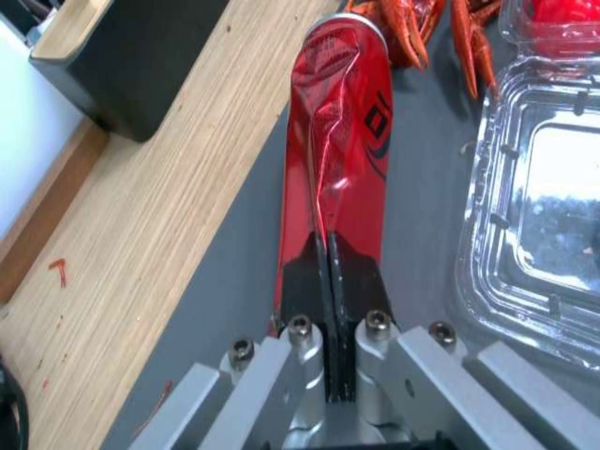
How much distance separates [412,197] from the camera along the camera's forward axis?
0.605 ft

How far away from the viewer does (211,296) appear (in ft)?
0.711

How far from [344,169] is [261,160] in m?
0.097

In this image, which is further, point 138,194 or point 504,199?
point 138,194

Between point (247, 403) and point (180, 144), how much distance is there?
0.813ft

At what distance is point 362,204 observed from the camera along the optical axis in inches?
6.41

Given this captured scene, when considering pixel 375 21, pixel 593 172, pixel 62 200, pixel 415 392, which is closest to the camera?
pixel 415 392

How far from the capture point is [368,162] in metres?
0.168

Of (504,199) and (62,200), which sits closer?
(504,199)

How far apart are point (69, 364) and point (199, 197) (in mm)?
149

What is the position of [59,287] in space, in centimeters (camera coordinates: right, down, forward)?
(-22.3, 4.2, 28.4)

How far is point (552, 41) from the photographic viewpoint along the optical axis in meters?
0.164

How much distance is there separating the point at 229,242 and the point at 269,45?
0.479 ft

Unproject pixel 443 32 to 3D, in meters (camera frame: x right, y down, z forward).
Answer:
(0.103, -0.104, 0.213)

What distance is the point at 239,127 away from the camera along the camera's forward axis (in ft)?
0.858

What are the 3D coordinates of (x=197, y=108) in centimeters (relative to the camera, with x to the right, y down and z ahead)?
(-9.6, -8.6, 29.1)

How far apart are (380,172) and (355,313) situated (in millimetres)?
82

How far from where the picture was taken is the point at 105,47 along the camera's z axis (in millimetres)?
261

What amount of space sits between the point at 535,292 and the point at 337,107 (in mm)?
117

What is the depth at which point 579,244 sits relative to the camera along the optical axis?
0.143 metres

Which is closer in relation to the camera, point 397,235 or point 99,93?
point 397,235

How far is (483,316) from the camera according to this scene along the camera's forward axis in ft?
0.498

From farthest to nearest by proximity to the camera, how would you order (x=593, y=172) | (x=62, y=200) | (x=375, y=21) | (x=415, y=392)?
1. (x=62, y=200)
2. (x=375, y=21)
3. (x=593, y=172)
4. (x=415, y=392)
